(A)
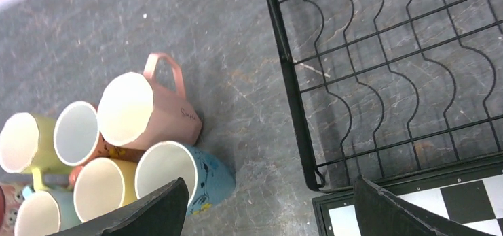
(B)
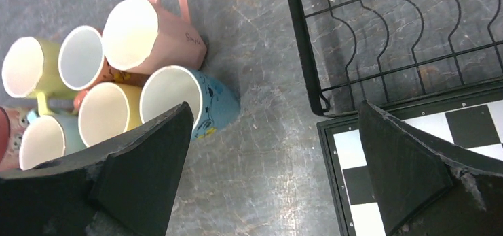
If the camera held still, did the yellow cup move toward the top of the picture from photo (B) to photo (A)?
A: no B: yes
A
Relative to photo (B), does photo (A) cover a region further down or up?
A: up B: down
A
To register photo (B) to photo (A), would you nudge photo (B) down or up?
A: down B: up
A
